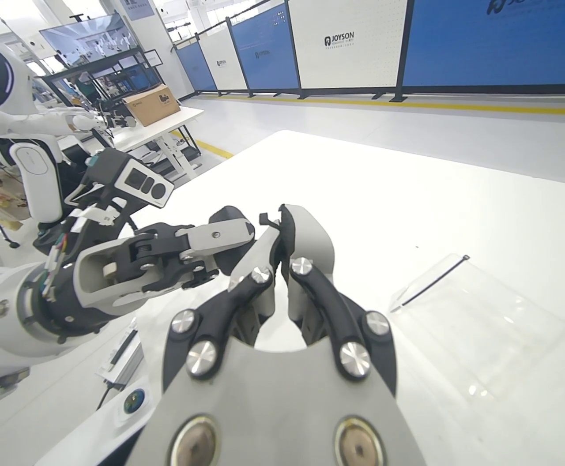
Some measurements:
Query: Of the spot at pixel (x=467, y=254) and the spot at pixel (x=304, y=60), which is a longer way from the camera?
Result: The spot at pixel (x=304, y=60)
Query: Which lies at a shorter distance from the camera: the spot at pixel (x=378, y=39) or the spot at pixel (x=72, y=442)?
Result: The spot at pixel (x=72, y=442)
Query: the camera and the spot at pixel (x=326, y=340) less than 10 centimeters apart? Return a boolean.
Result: True
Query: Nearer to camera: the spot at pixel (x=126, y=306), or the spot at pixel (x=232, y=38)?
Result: The spot at pixel (x=126, y=306)
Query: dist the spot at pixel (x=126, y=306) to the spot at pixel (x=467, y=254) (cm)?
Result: 36.7 centimeters
